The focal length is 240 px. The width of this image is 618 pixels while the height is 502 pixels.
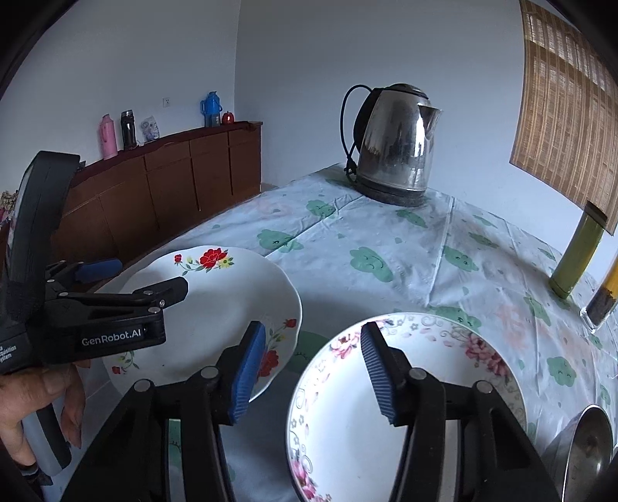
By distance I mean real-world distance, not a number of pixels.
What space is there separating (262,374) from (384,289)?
0.527 feet

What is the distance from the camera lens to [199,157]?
5.311 ft

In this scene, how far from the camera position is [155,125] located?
4.705 ft

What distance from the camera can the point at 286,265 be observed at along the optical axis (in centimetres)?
26.3

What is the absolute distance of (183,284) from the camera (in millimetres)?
163

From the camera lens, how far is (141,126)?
1.37m

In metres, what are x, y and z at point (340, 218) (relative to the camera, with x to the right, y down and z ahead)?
(0.046, -0.075, 0.369)

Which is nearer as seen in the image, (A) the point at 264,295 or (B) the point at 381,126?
(A) the point at 264,295

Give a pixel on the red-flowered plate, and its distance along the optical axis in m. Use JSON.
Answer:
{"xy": [216, 294], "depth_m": 0.216}

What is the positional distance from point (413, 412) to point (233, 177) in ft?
7.49

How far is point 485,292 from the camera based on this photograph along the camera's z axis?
0.25m

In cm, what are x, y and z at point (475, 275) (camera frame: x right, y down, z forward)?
(23.1, 1.3, 27.7)

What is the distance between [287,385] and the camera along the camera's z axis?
157 millimetres

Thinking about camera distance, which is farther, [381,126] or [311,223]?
[381,126]

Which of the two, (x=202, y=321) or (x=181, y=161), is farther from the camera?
(x=181, y=161)

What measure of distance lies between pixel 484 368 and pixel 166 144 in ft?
6.40

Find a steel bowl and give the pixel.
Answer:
[587,452]

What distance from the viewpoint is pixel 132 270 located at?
234mm

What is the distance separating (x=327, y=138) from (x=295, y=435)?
200.6 cm
